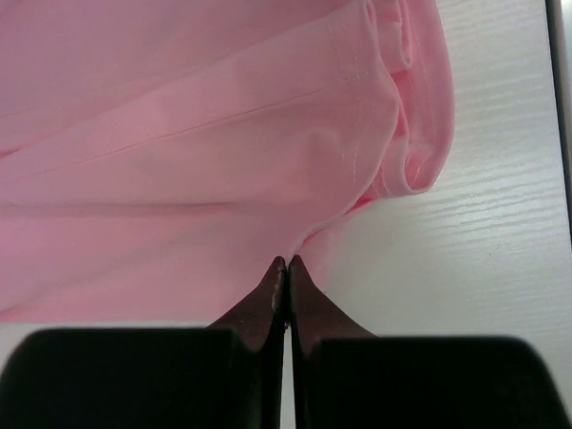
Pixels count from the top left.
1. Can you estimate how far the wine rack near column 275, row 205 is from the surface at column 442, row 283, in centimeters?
The camera can't see the wine rack from here.
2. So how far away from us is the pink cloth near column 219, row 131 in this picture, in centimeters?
Close to 19.2 centimeters.
